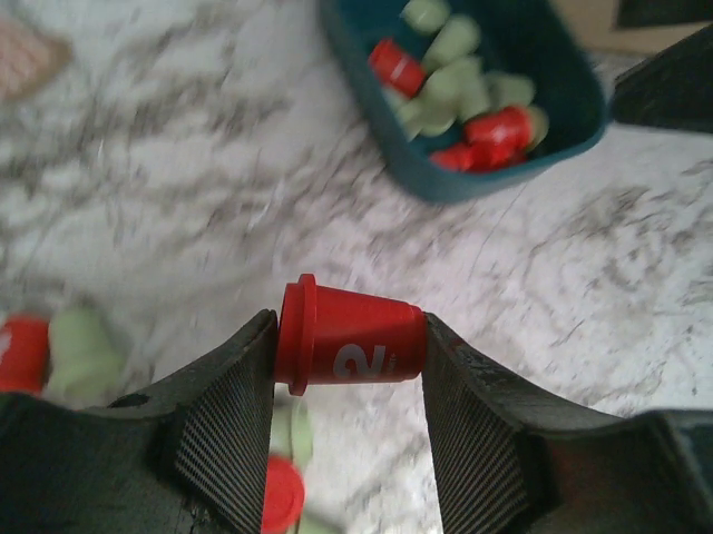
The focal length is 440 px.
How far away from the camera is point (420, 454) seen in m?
0.276

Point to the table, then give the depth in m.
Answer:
(167, 167), 0.307 m

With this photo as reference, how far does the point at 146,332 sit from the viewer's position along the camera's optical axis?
272 mm

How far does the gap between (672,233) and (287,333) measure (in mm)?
374

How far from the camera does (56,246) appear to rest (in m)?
0.279

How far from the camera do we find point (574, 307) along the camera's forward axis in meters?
0.324

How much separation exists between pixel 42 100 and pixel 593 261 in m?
0.425

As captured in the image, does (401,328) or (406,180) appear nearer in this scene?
(401,328)

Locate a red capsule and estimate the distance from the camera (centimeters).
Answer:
(354, 347), 12.2 centimeters

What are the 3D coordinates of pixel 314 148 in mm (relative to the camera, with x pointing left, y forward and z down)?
(31, 330, -91)

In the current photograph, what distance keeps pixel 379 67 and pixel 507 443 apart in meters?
0.318

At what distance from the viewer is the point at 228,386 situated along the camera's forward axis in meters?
0.086

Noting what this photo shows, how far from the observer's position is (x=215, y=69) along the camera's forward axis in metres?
0.337

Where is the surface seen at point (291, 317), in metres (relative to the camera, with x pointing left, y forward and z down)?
(0.018, 0.120, 0.013)

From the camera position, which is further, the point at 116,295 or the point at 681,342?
the point at 681,342

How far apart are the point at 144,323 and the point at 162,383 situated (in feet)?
0.686

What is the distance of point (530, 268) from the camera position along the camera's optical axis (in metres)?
0.329

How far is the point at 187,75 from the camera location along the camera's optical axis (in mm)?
332

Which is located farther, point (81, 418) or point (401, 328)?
point (401, 328)
